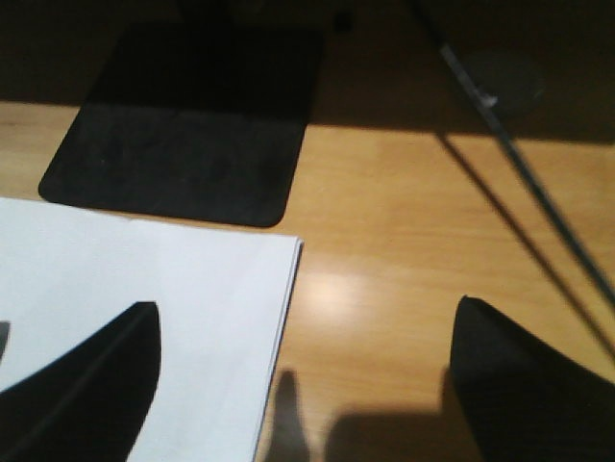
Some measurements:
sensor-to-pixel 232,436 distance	0.23 meters
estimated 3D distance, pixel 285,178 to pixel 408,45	0.15 meters
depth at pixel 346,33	0.37 meters
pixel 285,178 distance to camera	0.31 meters
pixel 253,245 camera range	0.28 meters
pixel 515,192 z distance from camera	0.28 meters
